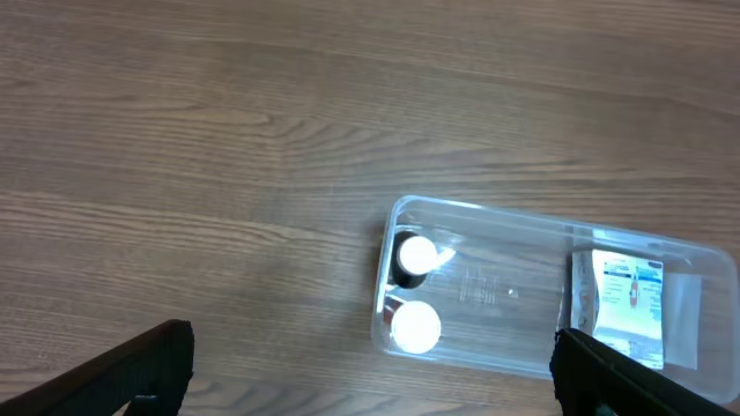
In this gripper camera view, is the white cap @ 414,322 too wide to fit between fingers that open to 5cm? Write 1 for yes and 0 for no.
0
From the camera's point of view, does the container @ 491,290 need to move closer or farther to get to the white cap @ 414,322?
closer
